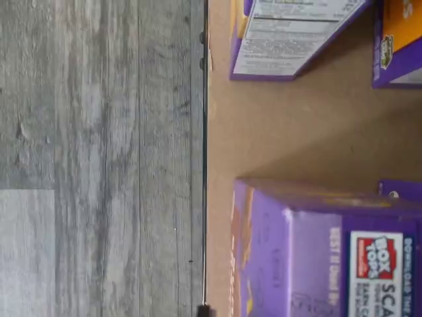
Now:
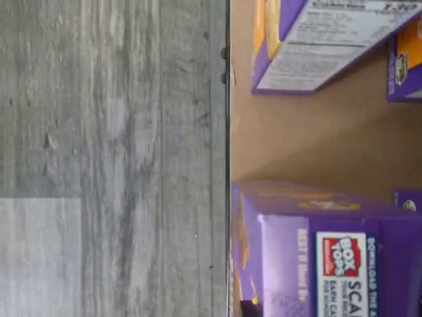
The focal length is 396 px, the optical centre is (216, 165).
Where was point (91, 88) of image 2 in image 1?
[65, 75]
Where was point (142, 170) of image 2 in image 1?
[118, 161]
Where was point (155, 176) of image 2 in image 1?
[133, 166]
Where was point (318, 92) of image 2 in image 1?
[300, 78]
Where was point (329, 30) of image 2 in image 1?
[294, 1]
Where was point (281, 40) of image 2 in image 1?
[247, 14]
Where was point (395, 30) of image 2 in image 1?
[367, 0]
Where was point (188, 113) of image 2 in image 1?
[168, 102]
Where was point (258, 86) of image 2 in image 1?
[235, 71]
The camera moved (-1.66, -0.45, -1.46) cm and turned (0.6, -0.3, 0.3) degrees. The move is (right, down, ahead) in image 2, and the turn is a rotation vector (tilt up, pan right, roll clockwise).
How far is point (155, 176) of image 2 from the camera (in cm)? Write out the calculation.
In image 1: (133, 166)
Lens distortion: small
With the camera's turn undone = (133, 166) rotated by (-0.6, 0.3, -0.3) degrees = (135, 171)
Disparity in x = 135 - 155 = -20 px
Pixels from centre = 135 - 216 = -81 px
Depth = (focal length * move right - pixels from centre * move ahead) / disparity = (396 * (-1.66) - (-81) * (-1.46)) / (-20) = (-657.36 - 118.26) / (-20) = -775.62 / (-20) = 38.8 cm
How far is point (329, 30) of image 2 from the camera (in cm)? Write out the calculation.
In image 1: (294, 1)
Lens distortion: small
With the camera's turn undone = (294, 1) rotated by (-0.6, 0.3, -0.3) degrees = (295, 5)
Disparity in x = 295 - 329 = -34 px
Pixels from centre = 295 - 216 = 79 px
Depth = (focal length * move right - pixels from centre * move ahead) / disparity = (396 * (-1.66) - 79 * (-1.46)) / (-34) = (-657.36 - (-115.34)) / (-34) = -542.02 / (-34) = 15.9 cm
